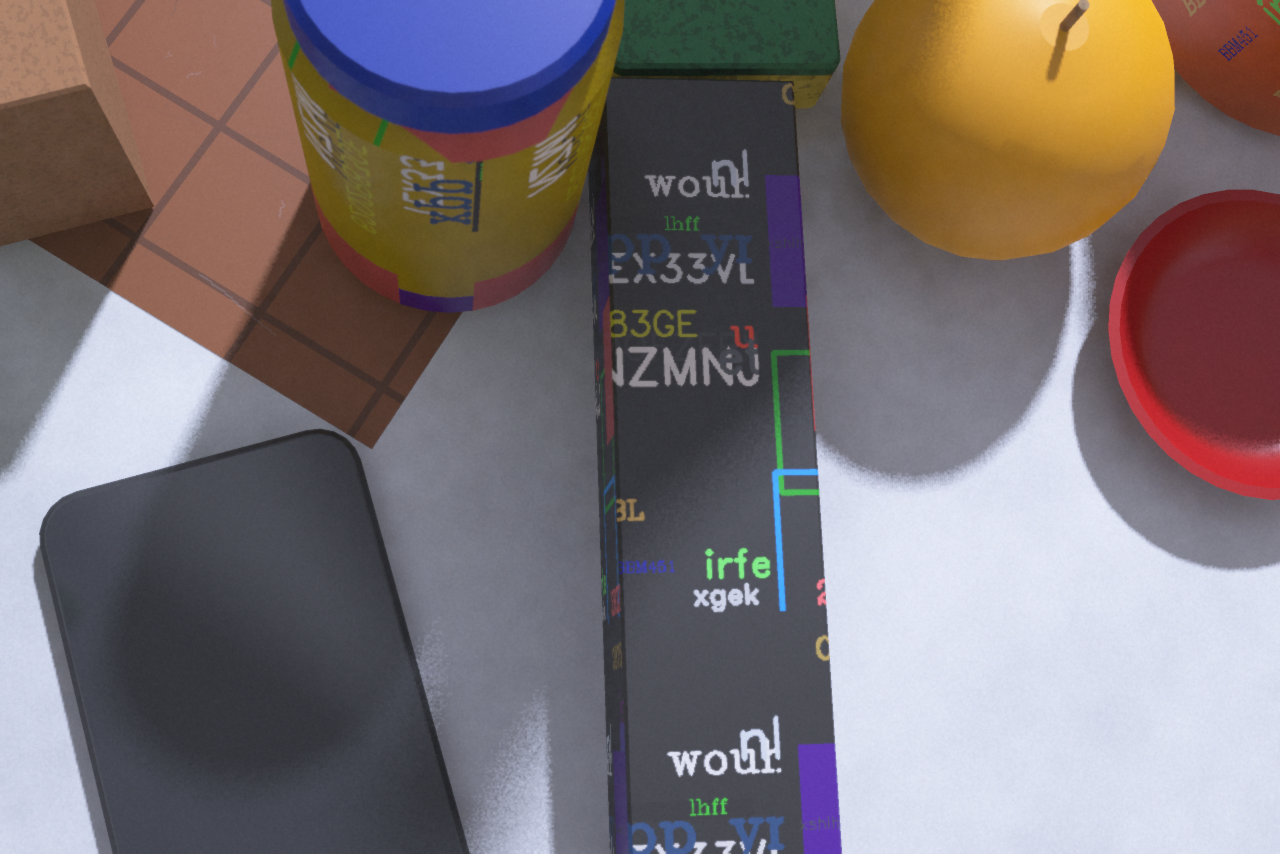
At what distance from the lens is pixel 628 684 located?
319 millimetres

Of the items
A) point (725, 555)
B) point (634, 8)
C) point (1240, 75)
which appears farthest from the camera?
point (1240, 75)

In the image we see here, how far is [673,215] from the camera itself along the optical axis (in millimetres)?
342

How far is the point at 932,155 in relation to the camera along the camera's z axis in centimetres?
33.6

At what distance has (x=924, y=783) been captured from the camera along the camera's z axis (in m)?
0.36

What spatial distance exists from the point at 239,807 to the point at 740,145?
0.625 ft

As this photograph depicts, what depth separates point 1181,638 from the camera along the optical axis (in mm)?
377

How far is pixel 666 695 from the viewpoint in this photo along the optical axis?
0.32m

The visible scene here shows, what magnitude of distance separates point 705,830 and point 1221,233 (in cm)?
21.2

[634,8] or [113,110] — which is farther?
[634,8]

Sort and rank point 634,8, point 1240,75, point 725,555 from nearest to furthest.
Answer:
point 725,555
point 634,8
point 1240,75

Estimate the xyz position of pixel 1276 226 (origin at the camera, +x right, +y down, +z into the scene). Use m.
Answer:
(0.169, -0.053, 0.393)

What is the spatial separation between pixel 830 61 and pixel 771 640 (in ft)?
0.48

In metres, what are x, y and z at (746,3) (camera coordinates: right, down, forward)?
(0.027, -0.106, 0.369)

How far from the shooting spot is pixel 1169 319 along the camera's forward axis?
1.283 feet

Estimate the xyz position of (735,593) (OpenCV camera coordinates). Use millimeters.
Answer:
(21, 37, 326)

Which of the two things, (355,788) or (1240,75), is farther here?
(1240,75)

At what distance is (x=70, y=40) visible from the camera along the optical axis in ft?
0.98

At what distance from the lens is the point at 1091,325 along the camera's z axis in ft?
1.29

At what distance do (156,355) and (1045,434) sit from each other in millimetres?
225

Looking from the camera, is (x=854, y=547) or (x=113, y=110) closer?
(x=113, y=110)

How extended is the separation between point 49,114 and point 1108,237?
266mm

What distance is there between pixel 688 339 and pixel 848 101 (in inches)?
2.87
